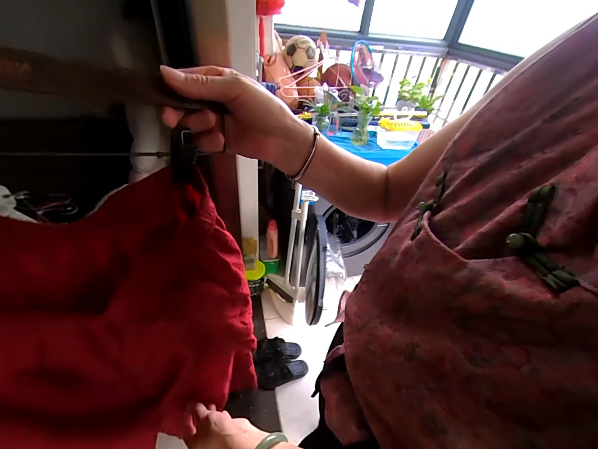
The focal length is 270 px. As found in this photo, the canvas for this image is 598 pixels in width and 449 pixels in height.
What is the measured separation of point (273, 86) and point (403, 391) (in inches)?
46.02

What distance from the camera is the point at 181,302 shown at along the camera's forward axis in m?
0.267

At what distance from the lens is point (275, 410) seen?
1157mm

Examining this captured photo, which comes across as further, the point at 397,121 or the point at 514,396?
the point at 397,121

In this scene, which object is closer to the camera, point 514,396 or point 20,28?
point 514,396

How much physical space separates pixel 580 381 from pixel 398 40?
213.6cm

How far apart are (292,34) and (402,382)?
1.772m

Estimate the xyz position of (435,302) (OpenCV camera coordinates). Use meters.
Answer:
(0.109, 0.062, 0.212)

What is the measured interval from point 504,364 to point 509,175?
0.131 m

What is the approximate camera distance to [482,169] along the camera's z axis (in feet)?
0.722

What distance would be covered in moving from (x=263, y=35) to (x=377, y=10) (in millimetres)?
813

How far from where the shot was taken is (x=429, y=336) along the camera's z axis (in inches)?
8.42

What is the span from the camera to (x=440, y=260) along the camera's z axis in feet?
0.669

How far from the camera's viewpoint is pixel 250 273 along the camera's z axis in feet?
4.698

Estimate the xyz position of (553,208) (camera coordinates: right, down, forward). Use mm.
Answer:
(152, -10, 160)

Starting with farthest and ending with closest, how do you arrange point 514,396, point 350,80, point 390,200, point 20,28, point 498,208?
point 350,80 > point 20,28 > point 390,200 > point 498,208 > point 514,396

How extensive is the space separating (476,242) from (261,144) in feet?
0.671

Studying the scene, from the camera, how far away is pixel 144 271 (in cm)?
24.8

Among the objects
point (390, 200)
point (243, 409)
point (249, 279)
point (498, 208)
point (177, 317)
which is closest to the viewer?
point (498, 208)

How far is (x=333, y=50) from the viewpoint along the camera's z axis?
1.653 m

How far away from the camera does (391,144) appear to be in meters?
1.238

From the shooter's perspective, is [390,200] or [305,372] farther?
[305,372]

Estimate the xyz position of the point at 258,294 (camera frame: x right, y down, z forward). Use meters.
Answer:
(-0.232, 0.398, 1.509)
